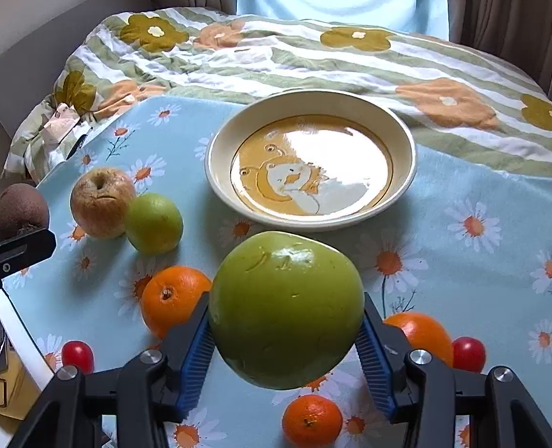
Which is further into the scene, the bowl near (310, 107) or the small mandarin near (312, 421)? That's the bowl.
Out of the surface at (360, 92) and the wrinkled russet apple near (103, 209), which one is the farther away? Farther: the surface at (360, 92)
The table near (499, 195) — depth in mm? It's 244 mm away.
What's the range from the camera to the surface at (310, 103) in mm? I'd estimate 328 mm.
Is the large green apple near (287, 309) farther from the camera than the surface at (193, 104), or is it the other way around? The surface at (193, 104), I'd say.
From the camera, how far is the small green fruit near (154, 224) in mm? I'd estimate 223 mm.
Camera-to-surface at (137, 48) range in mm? Somewhere near 959 mm.
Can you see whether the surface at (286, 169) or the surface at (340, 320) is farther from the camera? the surface at (286, 169)
